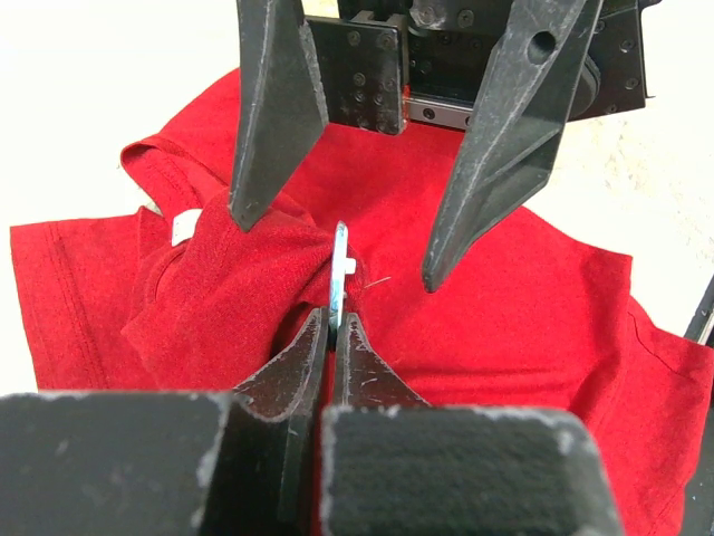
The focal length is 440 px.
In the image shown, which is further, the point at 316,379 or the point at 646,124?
the point at 646,124

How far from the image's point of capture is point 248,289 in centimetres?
18.3

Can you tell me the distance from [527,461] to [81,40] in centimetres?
41.9

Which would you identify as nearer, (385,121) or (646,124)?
(385,121)

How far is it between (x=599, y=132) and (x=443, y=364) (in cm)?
35.5

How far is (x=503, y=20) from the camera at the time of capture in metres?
0.15

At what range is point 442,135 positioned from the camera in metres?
0.40

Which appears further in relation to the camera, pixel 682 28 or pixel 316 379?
pixel 682 28

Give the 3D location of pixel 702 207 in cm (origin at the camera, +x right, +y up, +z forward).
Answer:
(41.0, 7.5, 51.0)

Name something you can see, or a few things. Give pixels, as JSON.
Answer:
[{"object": "brooch", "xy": [339, 275]}]

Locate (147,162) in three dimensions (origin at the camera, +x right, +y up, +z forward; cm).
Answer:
(-14.5, 7.6, 30.3)

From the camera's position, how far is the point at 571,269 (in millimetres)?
398

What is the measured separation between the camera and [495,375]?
1.098 feet

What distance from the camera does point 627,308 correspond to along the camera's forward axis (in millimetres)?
381

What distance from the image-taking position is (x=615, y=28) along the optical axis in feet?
0.64

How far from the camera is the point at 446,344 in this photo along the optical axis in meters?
0.34

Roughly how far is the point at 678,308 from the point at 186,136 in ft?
1.60

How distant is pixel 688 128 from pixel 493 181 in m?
0.59
